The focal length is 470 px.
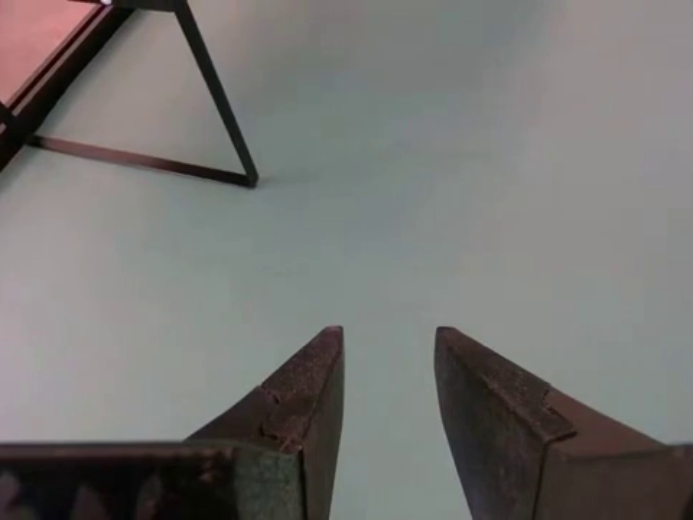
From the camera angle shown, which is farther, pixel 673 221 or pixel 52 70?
pixel 52 70

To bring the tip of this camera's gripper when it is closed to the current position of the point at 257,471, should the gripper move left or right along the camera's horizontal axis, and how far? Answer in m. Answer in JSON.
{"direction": "left", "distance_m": 0.018}

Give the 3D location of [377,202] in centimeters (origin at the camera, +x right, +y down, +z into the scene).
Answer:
(2.1, -3.8, 31.6)

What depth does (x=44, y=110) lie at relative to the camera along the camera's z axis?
0.388 metres

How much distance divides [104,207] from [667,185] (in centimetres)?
38.6

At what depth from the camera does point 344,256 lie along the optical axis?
0.973 feet

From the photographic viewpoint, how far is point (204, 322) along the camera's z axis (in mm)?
281

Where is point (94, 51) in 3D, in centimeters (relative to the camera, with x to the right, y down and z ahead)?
(-23.1, -19.1, 42.7)

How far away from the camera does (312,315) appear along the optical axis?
0.910 feet

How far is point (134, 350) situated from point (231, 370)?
0.204 feet

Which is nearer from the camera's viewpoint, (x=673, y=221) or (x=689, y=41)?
(x=673, y=221)

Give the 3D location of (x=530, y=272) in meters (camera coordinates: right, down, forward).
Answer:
(0.111, 0.007, 0.280)

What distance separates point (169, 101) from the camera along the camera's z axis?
1.268 ft

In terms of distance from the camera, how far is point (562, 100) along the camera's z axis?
13.82 inches

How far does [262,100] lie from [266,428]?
356 millimetres

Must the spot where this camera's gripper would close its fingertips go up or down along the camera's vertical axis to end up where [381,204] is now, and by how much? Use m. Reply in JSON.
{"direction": "up", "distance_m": 0.057}

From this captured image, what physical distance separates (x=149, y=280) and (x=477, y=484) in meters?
0.267

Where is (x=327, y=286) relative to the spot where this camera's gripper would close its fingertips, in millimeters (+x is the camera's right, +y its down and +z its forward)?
(-22, -4, 177)

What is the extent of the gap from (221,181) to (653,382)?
29.4cm

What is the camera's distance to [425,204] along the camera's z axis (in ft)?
1.024

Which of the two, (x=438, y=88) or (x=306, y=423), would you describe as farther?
(x=438, y=88)

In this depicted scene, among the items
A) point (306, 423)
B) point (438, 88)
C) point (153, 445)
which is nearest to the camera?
point (153, 445)

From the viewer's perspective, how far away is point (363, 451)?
0.774 ft

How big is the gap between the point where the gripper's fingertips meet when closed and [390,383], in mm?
151

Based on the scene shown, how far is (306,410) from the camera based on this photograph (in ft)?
0.218

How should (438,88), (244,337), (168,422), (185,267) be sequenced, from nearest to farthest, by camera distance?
(168,422) → (244,337) → (185,267) → (438,88)

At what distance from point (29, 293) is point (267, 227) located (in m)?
0.161
